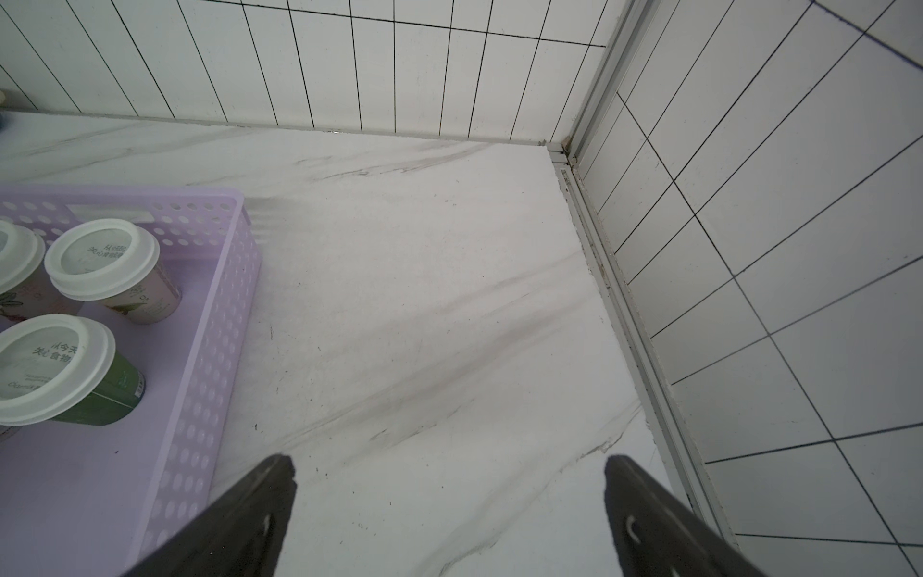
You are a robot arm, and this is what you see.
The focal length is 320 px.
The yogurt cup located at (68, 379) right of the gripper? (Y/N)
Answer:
N.
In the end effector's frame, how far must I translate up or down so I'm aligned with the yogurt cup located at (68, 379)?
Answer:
59 millimetres down.
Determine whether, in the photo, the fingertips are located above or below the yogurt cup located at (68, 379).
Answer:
Below.
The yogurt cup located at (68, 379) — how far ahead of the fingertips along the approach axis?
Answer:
103 millimetres.
